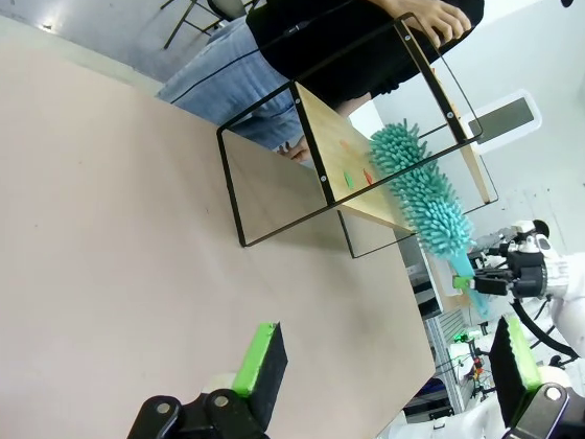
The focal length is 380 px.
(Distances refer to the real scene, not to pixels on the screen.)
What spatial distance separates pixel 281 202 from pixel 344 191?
0.218 meters

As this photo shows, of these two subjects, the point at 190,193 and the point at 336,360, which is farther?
the point at 336,360

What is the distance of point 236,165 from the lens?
0.636 metres

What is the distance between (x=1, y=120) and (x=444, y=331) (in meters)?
2.006

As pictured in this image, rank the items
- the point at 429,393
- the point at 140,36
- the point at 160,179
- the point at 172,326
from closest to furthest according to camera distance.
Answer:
the point at 172,326 → the point at 160,179 → the point at 140,36 → the point at 429,393

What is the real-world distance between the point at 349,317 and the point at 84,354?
574 mm

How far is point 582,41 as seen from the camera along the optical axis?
2.022 m

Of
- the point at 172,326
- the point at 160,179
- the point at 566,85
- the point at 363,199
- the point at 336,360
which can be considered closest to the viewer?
the point at 172,326

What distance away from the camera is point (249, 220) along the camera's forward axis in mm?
604

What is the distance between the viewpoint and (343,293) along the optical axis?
0.792 meters

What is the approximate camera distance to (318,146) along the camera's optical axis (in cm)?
50.6

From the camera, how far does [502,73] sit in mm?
2370

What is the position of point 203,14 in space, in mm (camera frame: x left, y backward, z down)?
(624, -2332, -1436)

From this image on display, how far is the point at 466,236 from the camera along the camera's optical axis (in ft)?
2.058

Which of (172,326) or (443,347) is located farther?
(443,347)

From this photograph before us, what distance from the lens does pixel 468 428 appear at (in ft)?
2.704

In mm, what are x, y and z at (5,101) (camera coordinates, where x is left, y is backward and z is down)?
(298, -299, -123)

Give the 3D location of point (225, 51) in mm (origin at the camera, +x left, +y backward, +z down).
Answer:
(135, -703, -337)

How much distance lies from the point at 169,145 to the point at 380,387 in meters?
0.651

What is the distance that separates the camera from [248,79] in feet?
2.378

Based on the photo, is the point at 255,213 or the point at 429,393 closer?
the point at 255,213

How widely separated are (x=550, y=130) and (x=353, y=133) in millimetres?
3162

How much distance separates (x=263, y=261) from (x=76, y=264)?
317mm
